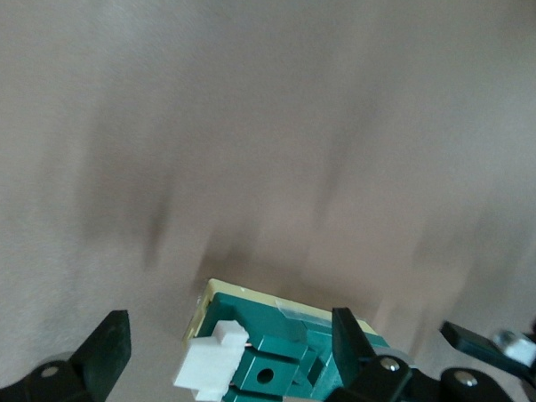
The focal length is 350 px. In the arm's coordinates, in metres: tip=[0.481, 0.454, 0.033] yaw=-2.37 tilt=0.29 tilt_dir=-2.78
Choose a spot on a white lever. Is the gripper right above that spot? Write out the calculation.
White lever: pixel (211, 363)
Spot straight below the gripper: (231, 315)
Gap right in the image ≈ -0.012 m
Gap up in the image ≈ -0.014 m
Image right, in the arm's axes = (cos(yaw), sin(yaw)) = (cos(-2.37), sin(-2.37)) = (-0.717, -0.697)
Image up, in the arm's axes = (-sin(yaw), cos(yaw)) = (0.697, -0.717)
Move = gap right × image right + gap up × image up = -0.012 × (-0.717, -0.697) + (-0.014) × (0.697, -0.717) = (-0.001, 0.018) m
Goal = tip + move = (0.481, 0.454) + (-0.001, 0.018) = (0.480, 0.472) m
Length of the move = √((-0.001)² + 0.018²) = 0.018 m
Lined up (within 0.02 m)? 0.018 < 0.02, so yes
